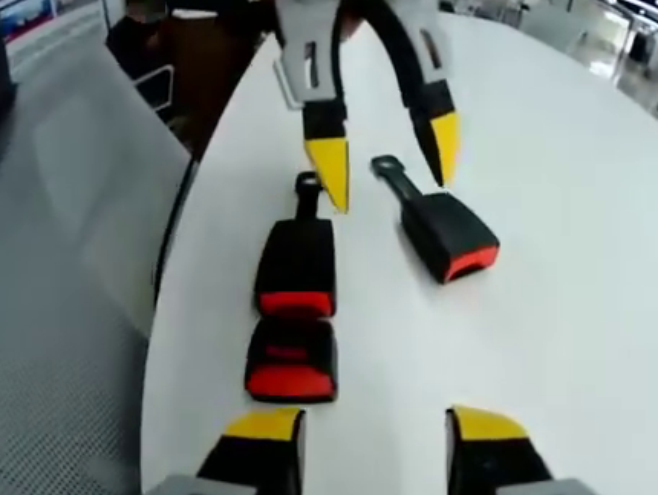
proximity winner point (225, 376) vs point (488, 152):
Point (225, 376).
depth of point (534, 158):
33.5 cm.
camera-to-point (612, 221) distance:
26.4 cm.
